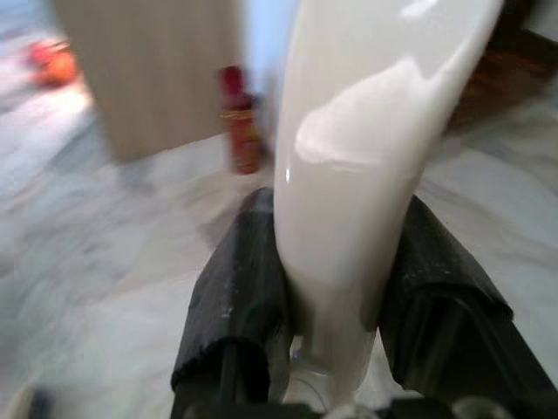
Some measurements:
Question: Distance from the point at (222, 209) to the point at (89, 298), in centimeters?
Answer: 39.8cm

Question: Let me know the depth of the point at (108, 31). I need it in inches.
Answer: 33.7in

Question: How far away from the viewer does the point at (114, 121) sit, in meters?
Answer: 1.000m

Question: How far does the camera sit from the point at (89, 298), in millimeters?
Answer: 837mm

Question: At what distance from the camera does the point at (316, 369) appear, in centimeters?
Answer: 7.3cm

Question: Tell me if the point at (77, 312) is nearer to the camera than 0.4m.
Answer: no

